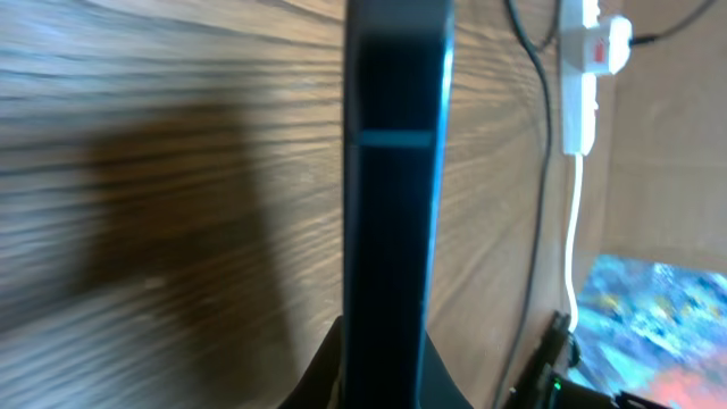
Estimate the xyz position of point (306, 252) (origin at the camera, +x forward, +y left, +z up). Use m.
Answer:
(0.152, 0.024, -0.020)

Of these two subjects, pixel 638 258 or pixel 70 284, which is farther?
pixel 638 258

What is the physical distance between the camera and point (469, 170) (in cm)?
26.1

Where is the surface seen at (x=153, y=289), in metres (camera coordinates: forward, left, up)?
(0.108, 0.062, -0.025)

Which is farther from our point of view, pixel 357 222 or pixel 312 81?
pixel 312 81

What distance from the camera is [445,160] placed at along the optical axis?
0.765 feet

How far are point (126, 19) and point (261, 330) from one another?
108 mm

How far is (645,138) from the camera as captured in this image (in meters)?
0.741

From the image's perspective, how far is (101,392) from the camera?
0.101 m

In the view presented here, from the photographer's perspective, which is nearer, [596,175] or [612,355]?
[596,175]

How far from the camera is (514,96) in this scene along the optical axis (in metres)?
0.311

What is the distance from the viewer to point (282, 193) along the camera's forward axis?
0.140 metres

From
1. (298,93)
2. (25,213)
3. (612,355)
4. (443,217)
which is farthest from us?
(612,355)

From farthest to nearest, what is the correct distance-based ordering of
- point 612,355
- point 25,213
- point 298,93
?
point 612,355
point 298,93
point 25,213

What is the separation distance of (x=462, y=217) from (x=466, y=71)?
0.324 feet

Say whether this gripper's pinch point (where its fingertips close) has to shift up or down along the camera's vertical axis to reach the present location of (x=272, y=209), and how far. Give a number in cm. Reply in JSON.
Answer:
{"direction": "up", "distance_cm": 3.2}

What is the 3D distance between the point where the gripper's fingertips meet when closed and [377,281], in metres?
0.055

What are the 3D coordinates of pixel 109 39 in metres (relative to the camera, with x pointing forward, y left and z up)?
(0.094, 0.065, 0.043)

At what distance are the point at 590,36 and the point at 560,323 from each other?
373mm

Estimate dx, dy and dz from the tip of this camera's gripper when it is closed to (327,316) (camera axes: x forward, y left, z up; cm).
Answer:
(7.1, 1.6, -1.6)

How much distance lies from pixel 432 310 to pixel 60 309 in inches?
7.76

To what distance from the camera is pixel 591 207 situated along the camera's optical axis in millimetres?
676

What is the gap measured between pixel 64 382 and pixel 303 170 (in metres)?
0.095

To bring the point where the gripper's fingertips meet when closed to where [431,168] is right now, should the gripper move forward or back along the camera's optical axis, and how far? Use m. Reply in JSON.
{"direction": "back", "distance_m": 0.054}

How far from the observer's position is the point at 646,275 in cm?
81.4

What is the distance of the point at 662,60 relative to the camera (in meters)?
0.690

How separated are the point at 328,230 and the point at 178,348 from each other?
0.071 meters
